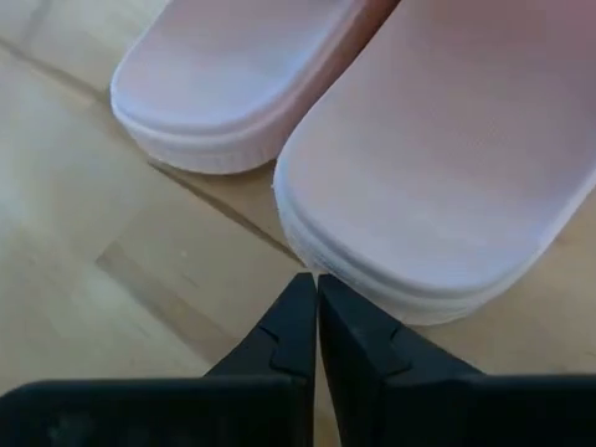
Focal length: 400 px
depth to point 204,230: 15 centimeters
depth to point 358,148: 12 centimeters
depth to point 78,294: 15 centimeters
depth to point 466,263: 10 centimeters
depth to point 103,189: 16 centimeters
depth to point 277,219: 15 centimeters
